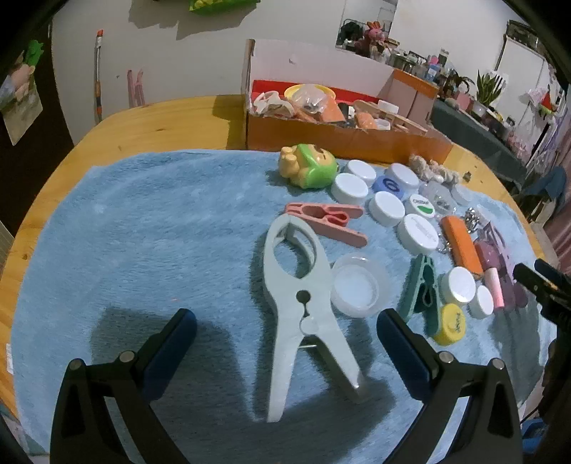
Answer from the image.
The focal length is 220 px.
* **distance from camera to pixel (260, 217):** 15.7 centimetres.
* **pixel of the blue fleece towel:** (142, 228)
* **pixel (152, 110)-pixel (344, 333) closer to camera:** Pixel (344, 333).
